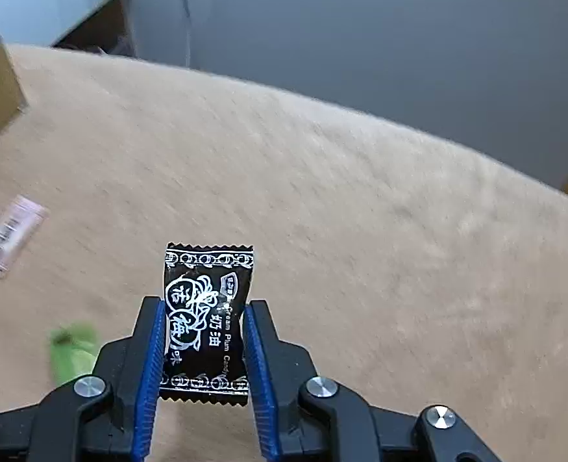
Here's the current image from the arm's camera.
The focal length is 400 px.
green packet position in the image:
(x=71, y=352)
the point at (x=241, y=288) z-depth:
120 mm
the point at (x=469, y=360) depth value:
180 mm
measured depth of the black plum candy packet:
115 mm
